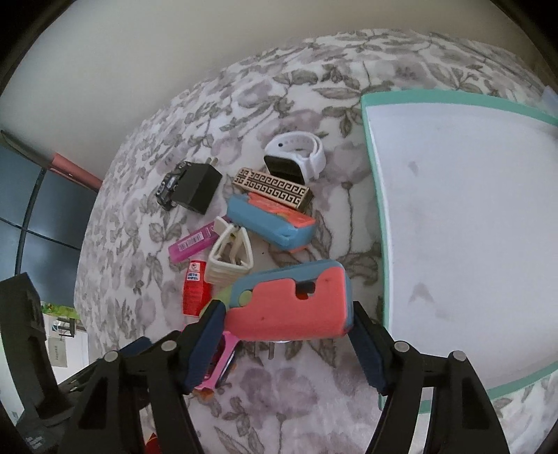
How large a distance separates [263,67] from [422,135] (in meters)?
0.30

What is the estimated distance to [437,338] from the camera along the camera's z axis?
10.3 cm

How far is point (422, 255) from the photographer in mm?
122

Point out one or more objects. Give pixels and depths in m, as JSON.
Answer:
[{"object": "white smartwatch", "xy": [296, 157], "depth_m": 0.153}, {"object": "red bottle", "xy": [195, 290], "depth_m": 0.180}, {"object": "pink tube", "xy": [191, 244], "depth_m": 0.183}, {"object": "black cube", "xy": [196, 186], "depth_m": 0.206}, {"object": "patterned box", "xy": [272, 186], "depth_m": 0.175}, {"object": "teal-rimmed white tray", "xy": [465, 233], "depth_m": 0.110}]

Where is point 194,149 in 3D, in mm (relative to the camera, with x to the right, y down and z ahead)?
(-133, -145, 280)

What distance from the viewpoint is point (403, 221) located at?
0.13 meters

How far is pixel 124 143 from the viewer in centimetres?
58.3

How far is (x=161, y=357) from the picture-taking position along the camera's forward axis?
63 mm

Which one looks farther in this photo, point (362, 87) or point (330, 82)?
point (330, 82)

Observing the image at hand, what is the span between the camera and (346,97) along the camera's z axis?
18.6 centimetres

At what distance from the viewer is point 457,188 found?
0.12 m

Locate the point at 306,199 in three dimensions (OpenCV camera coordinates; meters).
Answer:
(0.019, -0.037, 0.166)

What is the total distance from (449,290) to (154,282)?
0.30 m

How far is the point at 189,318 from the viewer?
0.647ft

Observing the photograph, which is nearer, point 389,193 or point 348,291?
point 348,291

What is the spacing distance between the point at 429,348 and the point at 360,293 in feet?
0.21

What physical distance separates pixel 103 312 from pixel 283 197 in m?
0.43

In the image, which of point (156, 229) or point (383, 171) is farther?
point (156, 229)
